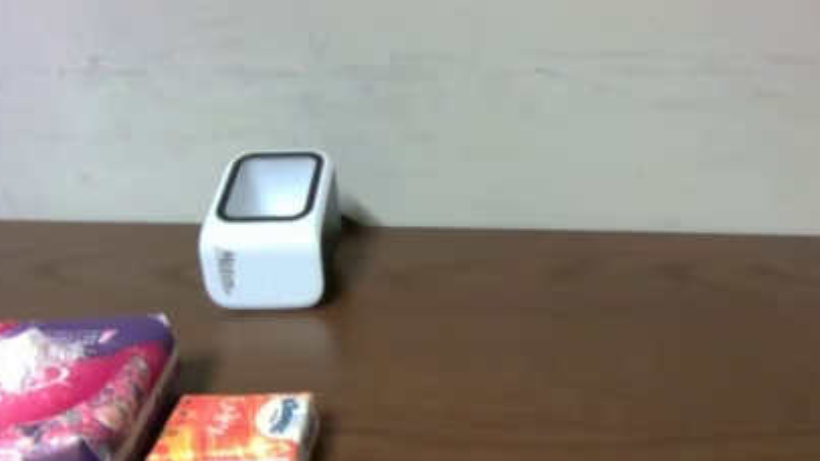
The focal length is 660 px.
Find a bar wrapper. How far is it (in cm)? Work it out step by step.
Position in the image: (235, 439)
Endpoints: (158, 442), (312, 442)
Size in pixels = 312 - 158 = 154 px
Actual size ≈ 7.3 cm
Depth = focal length × actual size / size in pixels = 660 × 7.3 / 154 = 31.3 cm
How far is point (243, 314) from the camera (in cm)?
48.2
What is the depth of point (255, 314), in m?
0.482
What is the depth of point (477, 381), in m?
0.406
